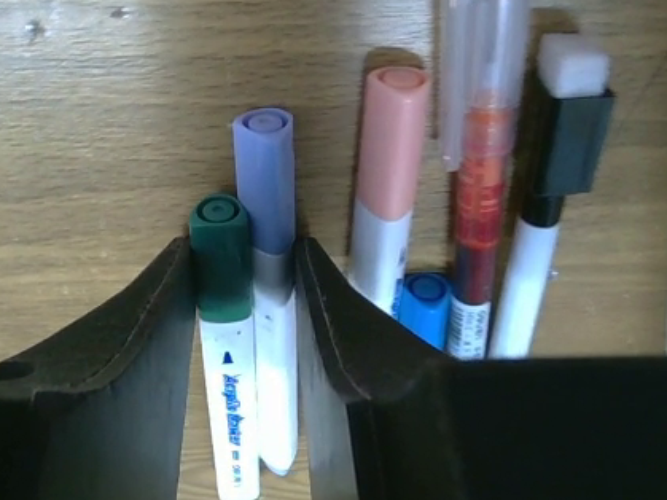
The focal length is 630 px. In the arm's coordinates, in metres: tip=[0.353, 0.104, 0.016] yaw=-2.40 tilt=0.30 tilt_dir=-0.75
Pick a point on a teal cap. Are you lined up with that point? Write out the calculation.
Teal cap: pixel (218, 225)
Going straight down, the gripper lands at: (244, 251)
Offset right in the picture ~ -0.004 m
Offset up in the picture ~ 0.017 m
Picture right, in the arm's axes = (cos(yaw), sin(yaw)) = (cos(-2.40), sin(-2.40)) = (-0.737, -0.675)
Picture up, in the arm's axes = (-sin(yaw), cos(yaw)) = (0.675, -0.737)
Move = offset right * picture right + offset up * picture up = -0.004 * (-0.737, -0.675) + 0.017 * (0.675, -0.737) = (0.014, -0.010) m
New position = tip + move = (0.353, 0.104) + (0.014, -0.010) = (0.367, 0.094) m
Length of the move = sqrt(0.014**2 + (-0.010)**2) = 0.017 m
Lined up (within 0.02 m)? 0.017 < 0.02, so yes
